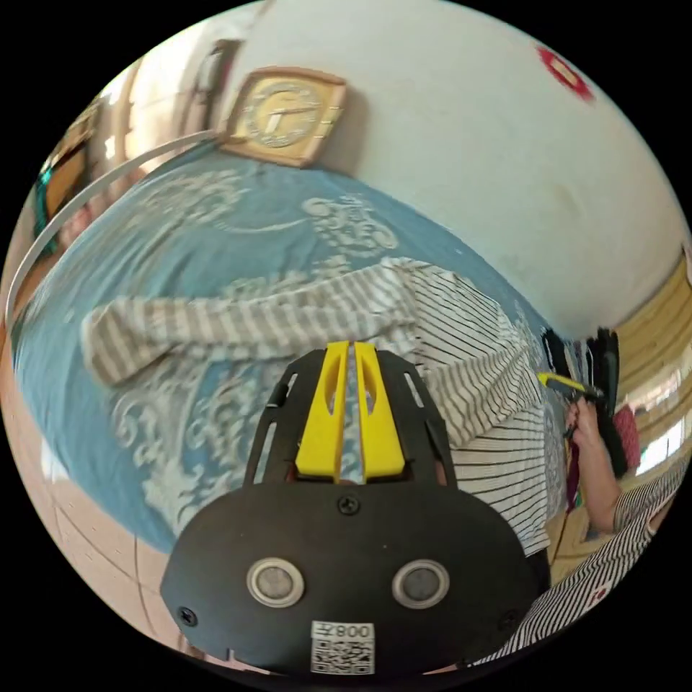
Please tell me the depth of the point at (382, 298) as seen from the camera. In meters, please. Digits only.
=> 0.342
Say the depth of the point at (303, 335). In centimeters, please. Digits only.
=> 26.4
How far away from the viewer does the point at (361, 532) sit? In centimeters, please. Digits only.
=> 4.0
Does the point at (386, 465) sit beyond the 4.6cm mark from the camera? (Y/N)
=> Y
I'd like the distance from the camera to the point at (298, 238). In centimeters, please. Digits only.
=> 34.5
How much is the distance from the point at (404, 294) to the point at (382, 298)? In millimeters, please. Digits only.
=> 53
